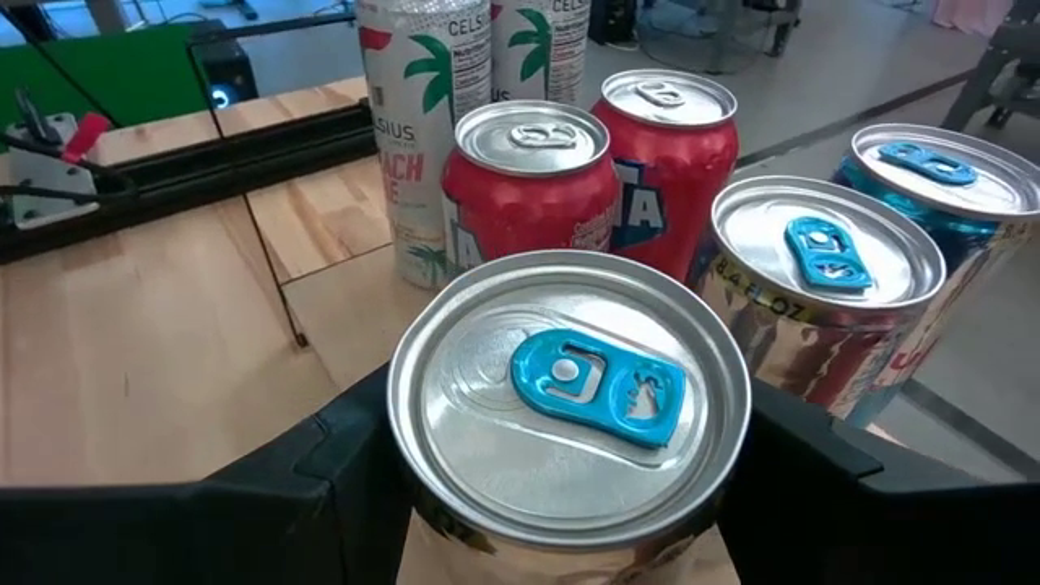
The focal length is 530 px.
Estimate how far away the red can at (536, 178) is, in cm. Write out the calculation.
Real span ≈ 5.9 cm
Edge pixels: (443, 193), (613, 167)
Span in pixels = sqrt((613 - 443)^2 + (193 - 167)^2) = 172 px
Distance = focal length * real span / span in pixels = 530 * 5.9 / 172 = 18.2 cm
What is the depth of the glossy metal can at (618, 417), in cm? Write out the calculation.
Real span ≈ 5.1 cm
Edge pixels: (390, 417), (748, 417)
Span in pixels = 748 - 390 = 358 px
Distance = focal length * real span / span in pixels = 530 * 5.1 / 358 = 7.6 cm
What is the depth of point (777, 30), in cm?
313.4
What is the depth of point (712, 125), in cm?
19.7
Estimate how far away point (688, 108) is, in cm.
20.9
